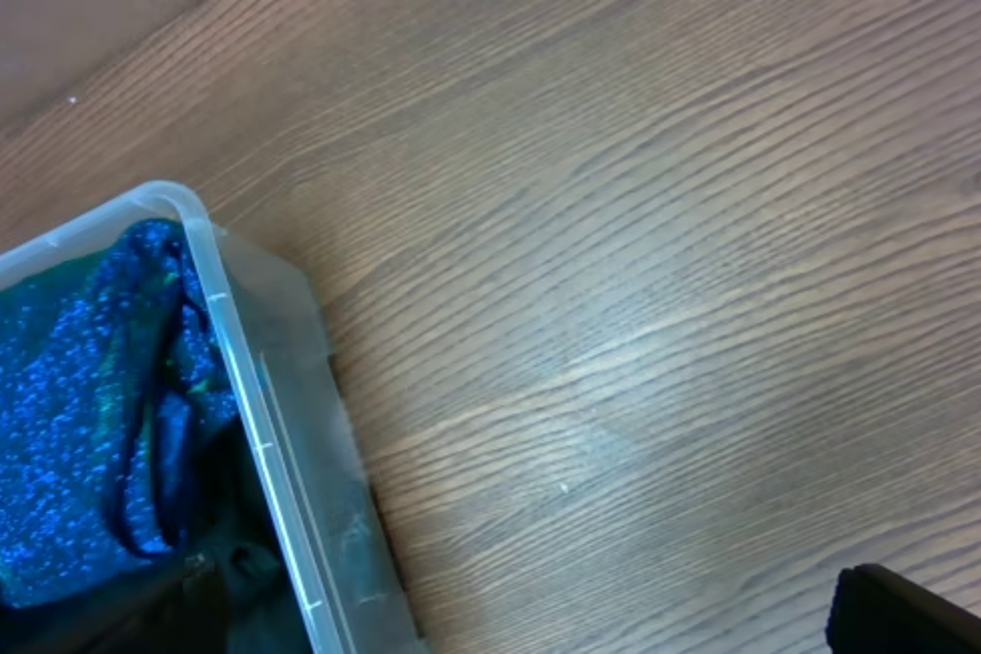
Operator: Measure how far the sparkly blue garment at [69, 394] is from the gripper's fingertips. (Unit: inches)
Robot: ~13.0 inches
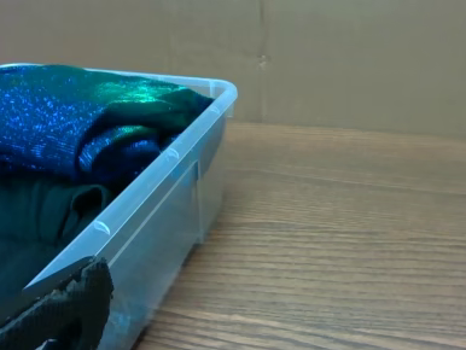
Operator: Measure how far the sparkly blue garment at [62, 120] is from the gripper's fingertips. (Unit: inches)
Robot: ~9.0 inches
